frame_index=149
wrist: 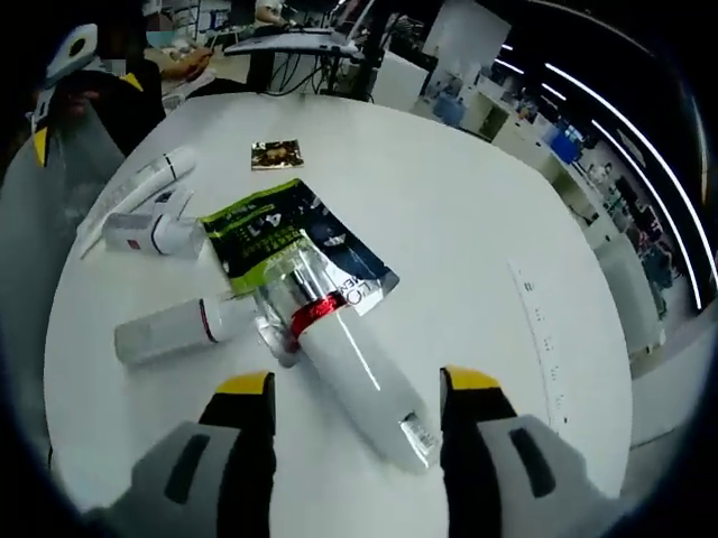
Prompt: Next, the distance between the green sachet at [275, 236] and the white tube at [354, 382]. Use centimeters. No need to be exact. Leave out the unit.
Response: 14

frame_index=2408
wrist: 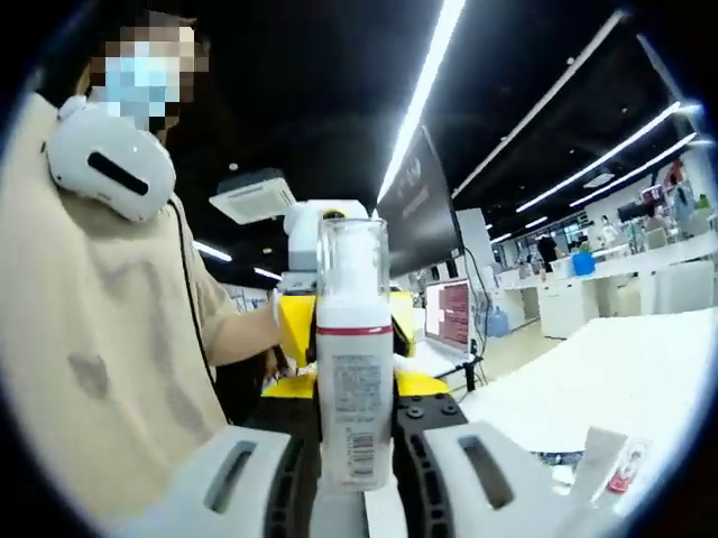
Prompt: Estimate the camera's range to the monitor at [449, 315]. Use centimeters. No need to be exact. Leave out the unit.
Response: 73

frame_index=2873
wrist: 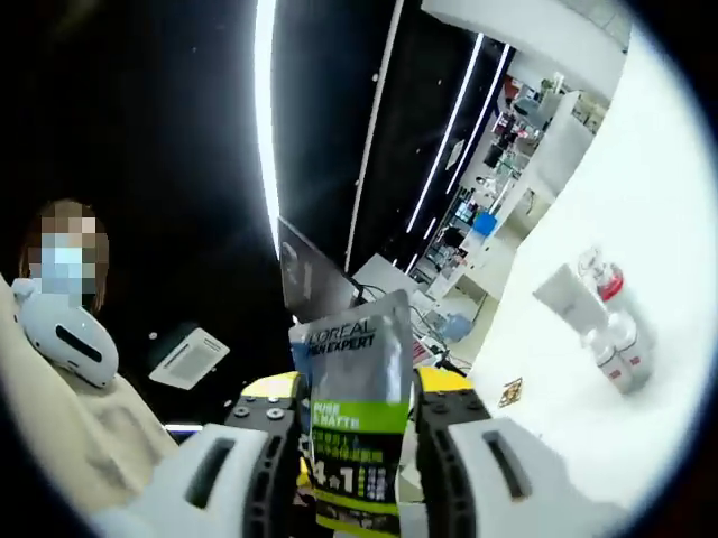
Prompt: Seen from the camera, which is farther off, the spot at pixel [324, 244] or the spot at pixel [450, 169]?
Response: spot at pixel [450, 169]

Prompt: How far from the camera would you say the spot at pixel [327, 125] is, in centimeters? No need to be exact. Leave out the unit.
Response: 221

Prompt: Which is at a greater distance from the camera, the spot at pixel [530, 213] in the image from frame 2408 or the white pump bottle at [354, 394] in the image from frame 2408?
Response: spot at pixel [530, 213] in the image from frame 2408

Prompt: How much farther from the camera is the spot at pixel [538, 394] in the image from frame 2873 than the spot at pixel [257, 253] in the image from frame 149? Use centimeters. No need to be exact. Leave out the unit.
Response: 10

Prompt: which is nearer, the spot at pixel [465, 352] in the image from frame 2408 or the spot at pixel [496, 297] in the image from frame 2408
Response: spot at pixel [465, 352] in the image from frame 2408

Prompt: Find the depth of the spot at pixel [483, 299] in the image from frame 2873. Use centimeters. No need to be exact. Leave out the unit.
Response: 373

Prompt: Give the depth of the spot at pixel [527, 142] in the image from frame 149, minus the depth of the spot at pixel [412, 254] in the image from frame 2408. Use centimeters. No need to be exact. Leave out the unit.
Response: 93

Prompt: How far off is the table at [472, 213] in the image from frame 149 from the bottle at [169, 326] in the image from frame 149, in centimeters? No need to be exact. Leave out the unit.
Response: 36

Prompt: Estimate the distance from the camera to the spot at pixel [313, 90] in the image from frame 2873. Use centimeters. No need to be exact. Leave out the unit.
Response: 175

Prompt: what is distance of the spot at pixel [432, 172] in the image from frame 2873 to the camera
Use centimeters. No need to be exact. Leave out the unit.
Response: 472

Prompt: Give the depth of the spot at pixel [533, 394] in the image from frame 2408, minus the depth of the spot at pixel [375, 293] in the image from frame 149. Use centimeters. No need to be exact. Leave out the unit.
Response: 25

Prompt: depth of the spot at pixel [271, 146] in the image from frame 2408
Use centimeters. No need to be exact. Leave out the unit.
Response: 206

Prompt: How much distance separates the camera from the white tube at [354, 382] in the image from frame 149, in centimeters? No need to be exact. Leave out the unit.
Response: 12

